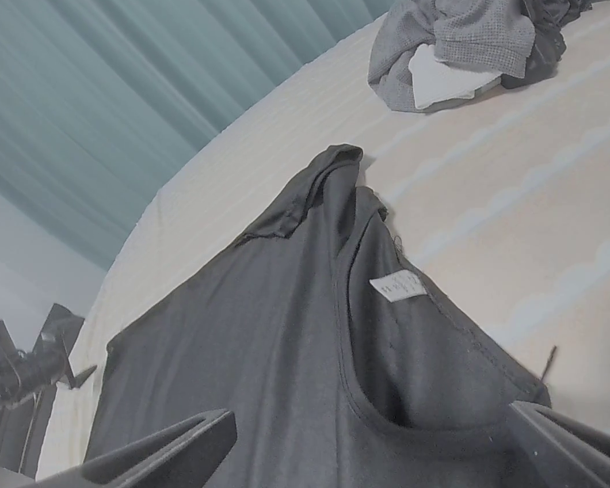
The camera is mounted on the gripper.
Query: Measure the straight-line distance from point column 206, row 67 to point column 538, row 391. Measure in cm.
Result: 170.2 cm
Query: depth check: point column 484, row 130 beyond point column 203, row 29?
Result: no
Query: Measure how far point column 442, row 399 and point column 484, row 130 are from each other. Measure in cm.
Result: 22.1 cm
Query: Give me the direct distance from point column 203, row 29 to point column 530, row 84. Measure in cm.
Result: 152.2 cm
